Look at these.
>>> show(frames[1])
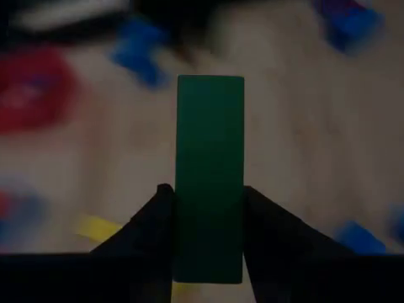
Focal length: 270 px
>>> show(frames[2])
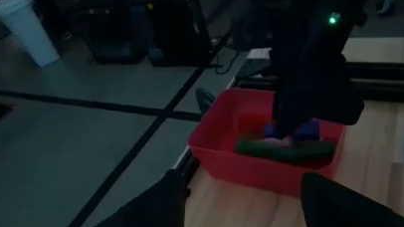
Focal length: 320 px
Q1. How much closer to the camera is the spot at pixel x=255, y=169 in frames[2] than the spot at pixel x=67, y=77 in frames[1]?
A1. 7.6 centimetres

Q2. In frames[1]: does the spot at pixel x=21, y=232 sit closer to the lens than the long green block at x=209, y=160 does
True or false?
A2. False

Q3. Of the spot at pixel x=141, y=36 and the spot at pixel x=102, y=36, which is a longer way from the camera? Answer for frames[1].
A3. The spot at pixel x=102, y=36

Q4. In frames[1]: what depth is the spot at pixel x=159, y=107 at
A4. ~39.3 centimetres

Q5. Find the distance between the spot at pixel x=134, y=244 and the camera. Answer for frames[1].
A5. ~6.1 centimetres

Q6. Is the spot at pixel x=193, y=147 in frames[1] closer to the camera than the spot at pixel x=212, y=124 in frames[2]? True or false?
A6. True

